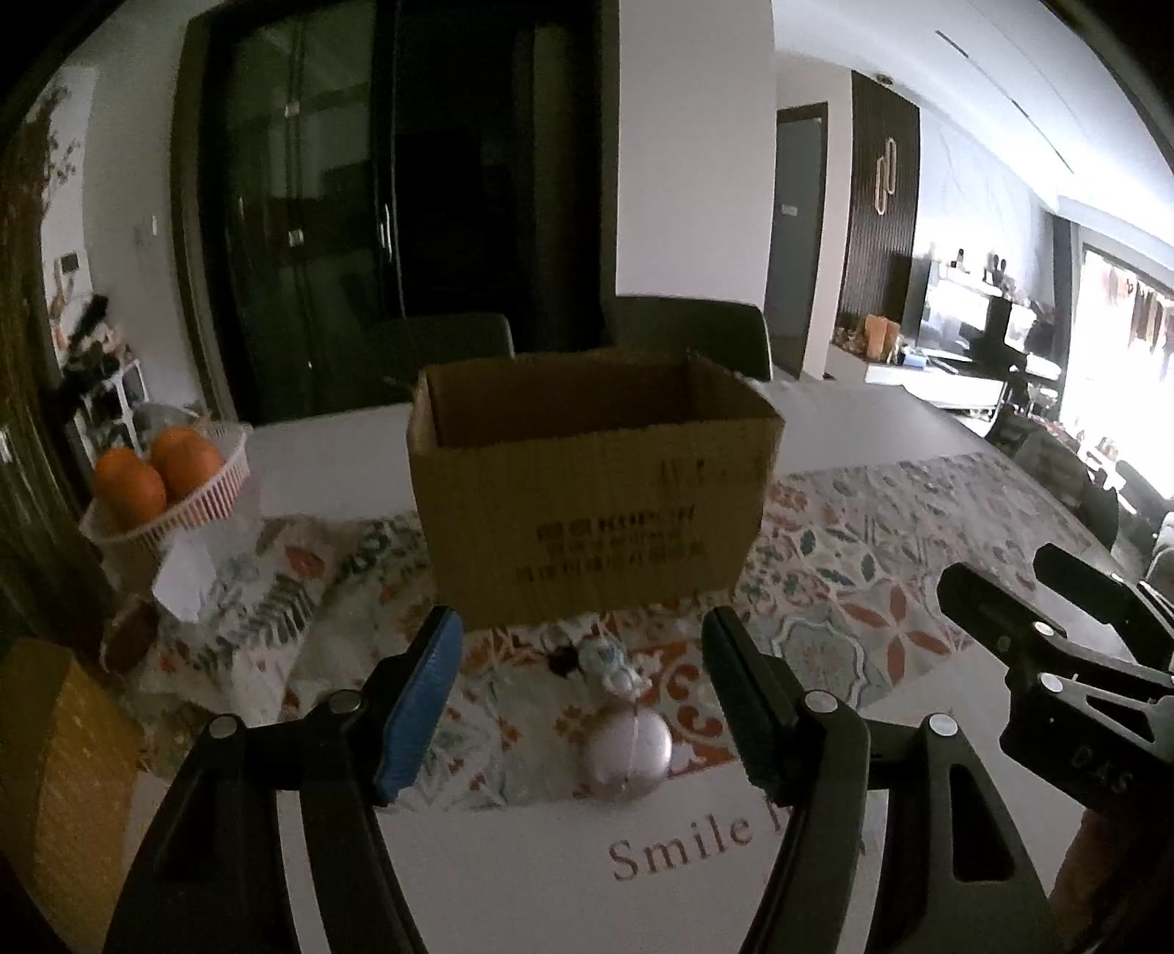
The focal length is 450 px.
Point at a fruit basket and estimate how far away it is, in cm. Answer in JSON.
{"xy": [205, 498], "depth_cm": 34.0}
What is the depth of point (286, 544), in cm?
29.6
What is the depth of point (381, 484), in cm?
47.3
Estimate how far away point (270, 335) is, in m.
1.299
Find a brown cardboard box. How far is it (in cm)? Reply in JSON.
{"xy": [572, 485], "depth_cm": 25.3}
